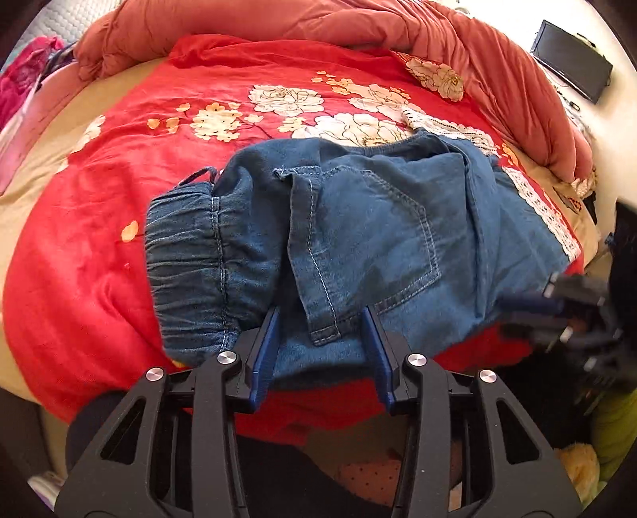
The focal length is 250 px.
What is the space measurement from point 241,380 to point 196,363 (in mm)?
39

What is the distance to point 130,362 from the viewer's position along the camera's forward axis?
0.297ft

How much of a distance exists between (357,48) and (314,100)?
358 millimetres

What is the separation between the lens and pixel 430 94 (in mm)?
453

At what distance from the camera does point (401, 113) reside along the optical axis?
0.340 meters

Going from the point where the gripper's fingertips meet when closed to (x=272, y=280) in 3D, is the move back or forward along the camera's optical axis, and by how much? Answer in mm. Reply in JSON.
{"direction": "back", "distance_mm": 21}

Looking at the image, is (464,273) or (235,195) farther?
(464,273)

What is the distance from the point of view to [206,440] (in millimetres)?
40

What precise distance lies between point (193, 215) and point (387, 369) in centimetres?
10.0

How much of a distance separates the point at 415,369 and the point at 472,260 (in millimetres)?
144

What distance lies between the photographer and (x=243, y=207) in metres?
0.108

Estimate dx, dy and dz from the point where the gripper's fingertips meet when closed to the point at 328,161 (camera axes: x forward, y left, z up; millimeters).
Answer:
(28, -8, 98)

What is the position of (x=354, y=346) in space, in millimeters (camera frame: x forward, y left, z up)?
(108, -17, -43)

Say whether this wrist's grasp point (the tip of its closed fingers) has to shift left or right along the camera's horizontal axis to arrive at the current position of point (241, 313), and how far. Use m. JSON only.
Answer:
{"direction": "left", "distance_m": 0.033}

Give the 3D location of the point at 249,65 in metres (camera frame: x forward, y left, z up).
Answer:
(0.369, 0.135, 0.378)

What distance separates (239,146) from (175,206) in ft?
0.464

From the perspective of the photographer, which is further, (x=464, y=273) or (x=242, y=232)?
(x=464, y=273)

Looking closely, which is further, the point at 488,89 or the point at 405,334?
the point at 488,89

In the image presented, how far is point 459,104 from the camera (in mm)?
467

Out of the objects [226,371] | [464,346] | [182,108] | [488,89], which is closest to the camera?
[226,371]

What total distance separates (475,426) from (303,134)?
270mm

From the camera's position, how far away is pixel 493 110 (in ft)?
1.560

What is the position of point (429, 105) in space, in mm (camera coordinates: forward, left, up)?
(418, -241, 320)

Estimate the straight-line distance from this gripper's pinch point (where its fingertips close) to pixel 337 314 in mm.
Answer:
22

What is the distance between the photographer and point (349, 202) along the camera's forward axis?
0.141 metres

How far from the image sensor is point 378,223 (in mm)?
144

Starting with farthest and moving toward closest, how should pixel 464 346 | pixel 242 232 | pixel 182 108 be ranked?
pixel 182 108, pixel 464 346, pixel 242 232
